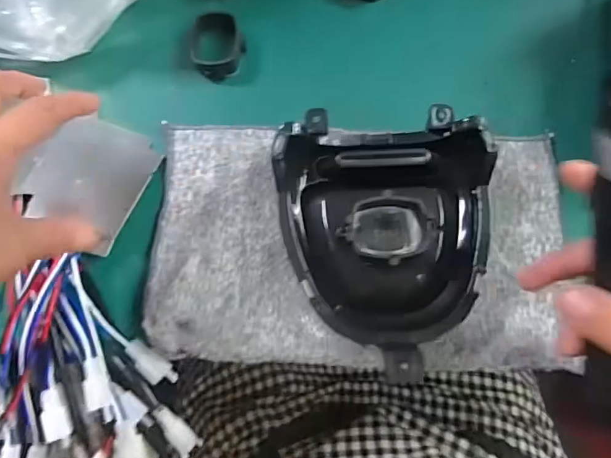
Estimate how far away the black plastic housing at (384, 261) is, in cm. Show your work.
Endpoints: (386, 133), (388, 382)
True span ≈ 15.2 cm
Span in pixels = √((388 − 386)² + (382 − 133)²) = 249 px
Focal length ≈ 490 px
Depth = focal length × true span ÷ span in pixels = 490 × 15.2 ÷ 249 = 29.9 cm
